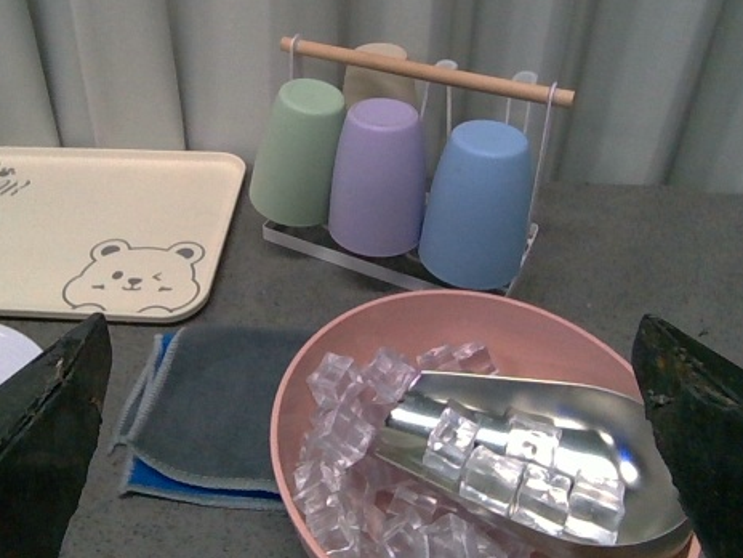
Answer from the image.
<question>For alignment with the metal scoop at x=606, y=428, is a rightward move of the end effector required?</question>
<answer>yes</answer>
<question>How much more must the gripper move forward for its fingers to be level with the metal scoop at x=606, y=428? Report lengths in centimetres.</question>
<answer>around 13.2 cm</answer>
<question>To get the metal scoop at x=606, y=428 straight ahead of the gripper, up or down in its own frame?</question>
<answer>down</answer>
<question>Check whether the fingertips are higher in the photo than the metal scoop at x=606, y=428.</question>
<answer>yes</answer>
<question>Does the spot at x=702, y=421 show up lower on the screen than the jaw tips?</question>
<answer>yes</answer>
